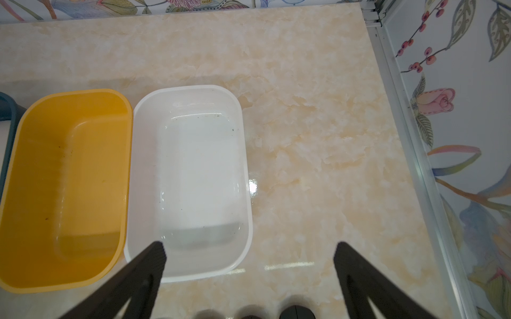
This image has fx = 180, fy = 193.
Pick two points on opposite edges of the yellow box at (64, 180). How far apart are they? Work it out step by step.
True span ≈ 24.7 cm
Edge pixels: (58, 289), (70, 92)
Span in pixels = √((70 − 58)² + (289 − 92)²) = 197 px
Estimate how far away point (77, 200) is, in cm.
29.1
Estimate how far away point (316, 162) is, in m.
0.319
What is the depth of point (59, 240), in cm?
27.6
